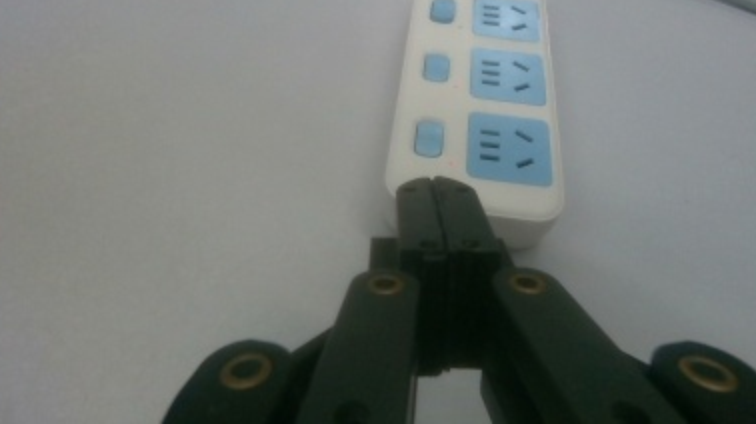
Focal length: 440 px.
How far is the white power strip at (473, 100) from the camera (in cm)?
19.3
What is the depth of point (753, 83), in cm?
25.1
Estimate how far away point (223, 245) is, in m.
0.183
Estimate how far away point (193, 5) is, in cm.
26.3
